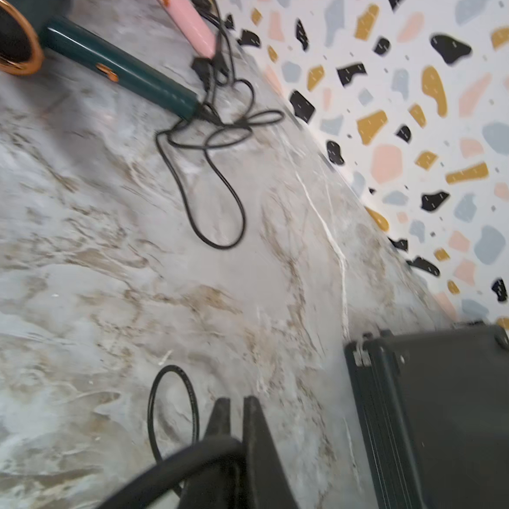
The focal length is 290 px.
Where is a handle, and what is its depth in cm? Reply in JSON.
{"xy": [65, 36], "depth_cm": 30.6}
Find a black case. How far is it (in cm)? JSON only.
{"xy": [459, 446], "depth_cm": 31.9}
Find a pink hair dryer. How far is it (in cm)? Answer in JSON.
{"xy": [201, 40], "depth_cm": 43.5}
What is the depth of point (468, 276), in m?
0.494
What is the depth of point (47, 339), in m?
0.241
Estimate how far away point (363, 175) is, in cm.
52.6
